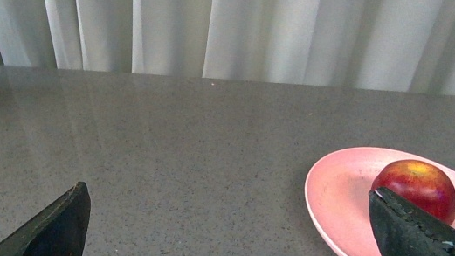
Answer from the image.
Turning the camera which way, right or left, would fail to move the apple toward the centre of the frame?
Left.
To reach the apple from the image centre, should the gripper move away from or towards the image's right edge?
Towards.
